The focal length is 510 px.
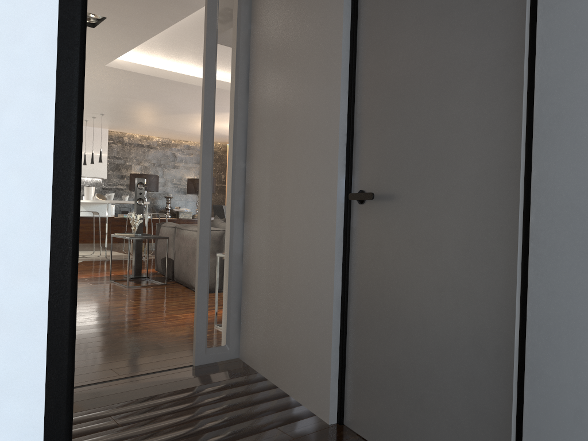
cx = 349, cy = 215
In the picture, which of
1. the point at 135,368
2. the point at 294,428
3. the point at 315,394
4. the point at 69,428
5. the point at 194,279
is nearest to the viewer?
the point at 69,428

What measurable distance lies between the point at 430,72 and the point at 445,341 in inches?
35.8

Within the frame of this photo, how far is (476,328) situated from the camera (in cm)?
153

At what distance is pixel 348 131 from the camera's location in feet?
7.02

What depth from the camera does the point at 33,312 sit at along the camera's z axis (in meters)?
0.42

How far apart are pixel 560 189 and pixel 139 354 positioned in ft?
9.17

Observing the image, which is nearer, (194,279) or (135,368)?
(135,368)

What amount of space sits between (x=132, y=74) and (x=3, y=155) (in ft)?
20.9

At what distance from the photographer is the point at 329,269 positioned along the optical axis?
7.13 feet

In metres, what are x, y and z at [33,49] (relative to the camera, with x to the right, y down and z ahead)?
(-0.26, -0.14, 0.42)

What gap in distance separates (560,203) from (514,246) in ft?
1.32

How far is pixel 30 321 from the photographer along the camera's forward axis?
42 centimetres

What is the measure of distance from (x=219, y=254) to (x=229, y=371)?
670 millimetres

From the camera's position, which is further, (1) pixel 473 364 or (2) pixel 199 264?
(2) pixel 199 264

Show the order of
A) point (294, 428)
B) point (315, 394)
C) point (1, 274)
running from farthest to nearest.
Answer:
point (315, 394) → point (294, 428) → point (1, 274)

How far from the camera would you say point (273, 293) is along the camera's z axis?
2.66 meters

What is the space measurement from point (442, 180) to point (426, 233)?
0.19m

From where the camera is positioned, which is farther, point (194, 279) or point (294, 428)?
point (194, 279)

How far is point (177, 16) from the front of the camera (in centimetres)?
422

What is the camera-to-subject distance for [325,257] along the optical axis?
2.20 meters

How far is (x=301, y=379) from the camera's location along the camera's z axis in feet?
7.74

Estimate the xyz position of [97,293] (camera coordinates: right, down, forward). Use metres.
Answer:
(-2.59, 0.80, 5.18)

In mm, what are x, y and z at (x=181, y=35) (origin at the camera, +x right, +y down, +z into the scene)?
(-1739, -1863, 5241)
